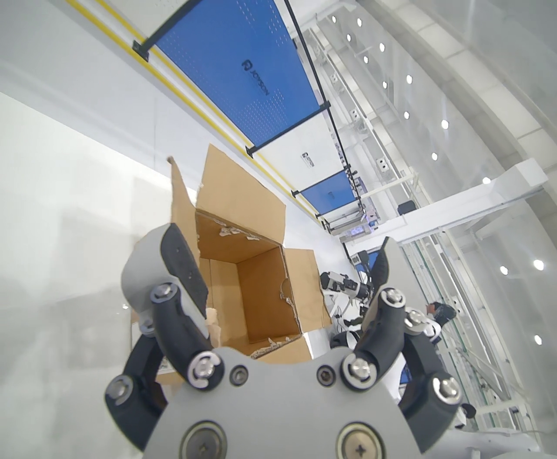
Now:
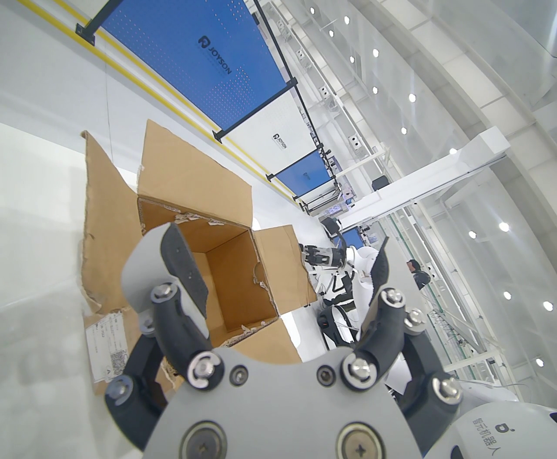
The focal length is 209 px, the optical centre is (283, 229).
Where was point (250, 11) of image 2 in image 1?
[291, 36]
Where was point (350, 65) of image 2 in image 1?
[382, 90]
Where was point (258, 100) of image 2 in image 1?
[291, 120]
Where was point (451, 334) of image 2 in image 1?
[473, 377]
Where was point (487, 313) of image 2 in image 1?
[515, 357]
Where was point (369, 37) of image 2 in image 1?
[403, 64]
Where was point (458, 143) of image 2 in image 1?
[492, 172]
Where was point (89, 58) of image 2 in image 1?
[144, 74]
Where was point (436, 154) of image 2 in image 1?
[468, 183]
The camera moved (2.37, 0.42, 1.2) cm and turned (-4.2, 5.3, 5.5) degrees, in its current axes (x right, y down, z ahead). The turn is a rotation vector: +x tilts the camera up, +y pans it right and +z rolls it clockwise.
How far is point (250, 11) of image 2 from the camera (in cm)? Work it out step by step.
Match in image 1: (291, 36)
Lens distortion: too large to triangulate
Depth ≈ 160.1 cm
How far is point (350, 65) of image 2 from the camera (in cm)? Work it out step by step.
Match in image 1: (382, 90)
Lens distortion: too large to triangulate
Depth ≈ 728.5 cm
